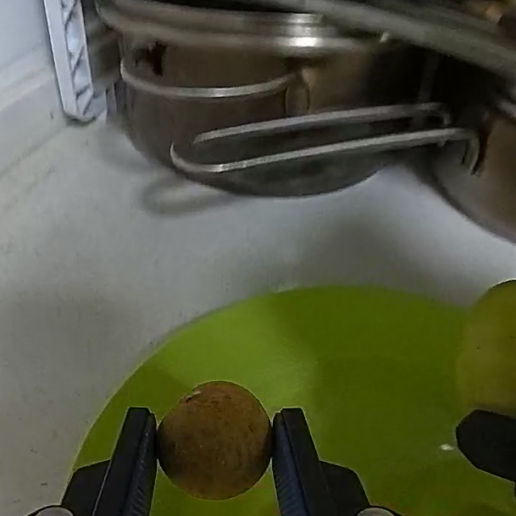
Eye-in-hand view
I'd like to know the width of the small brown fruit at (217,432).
Probably around 2.7 centimeters.

